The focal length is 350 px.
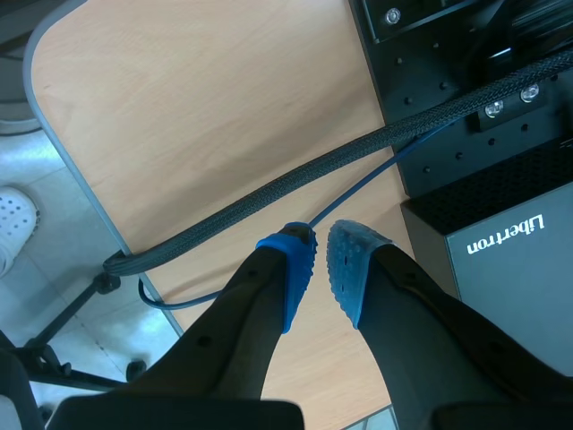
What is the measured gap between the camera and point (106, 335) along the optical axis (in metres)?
1.091

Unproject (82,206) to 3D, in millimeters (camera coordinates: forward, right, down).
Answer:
(950, -562, -42)

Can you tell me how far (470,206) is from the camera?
0.274 metres

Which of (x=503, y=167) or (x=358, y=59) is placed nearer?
(x=358, y=59)

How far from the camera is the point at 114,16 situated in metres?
0.242

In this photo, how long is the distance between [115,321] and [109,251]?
23.6 centimetres

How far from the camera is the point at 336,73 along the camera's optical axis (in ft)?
0.904

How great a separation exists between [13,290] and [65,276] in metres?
0.154

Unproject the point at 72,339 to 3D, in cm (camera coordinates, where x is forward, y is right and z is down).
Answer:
(108.3, -67.6, 36.8)

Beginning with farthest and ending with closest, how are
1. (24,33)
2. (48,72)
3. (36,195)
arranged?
(36,195) > (24,33) > (48,72)

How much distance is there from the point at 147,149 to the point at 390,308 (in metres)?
0.244

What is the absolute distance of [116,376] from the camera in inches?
45.18

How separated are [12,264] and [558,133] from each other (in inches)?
46.34

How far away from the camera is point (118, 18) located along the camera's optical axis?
9.55 inches

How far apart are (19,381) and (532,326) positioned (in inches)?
30.70

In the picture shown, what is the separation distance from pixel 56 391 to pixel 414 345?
4.529 feet

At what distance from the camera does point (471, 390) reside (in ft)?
0.204

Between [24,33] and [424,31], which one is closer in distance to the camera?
[424,31]

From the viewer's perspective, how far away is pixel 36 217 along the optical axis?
920mm

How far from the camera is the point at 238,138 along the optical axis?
0.282m

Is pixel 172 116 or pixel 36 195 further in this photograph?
pixel 36 195

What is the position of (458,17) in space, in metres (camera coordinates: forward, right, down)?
(0.265, 0.129, -0.155)

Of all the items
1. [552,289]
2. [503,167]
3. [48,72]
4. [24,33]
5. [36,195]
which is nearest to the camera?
[48,72]
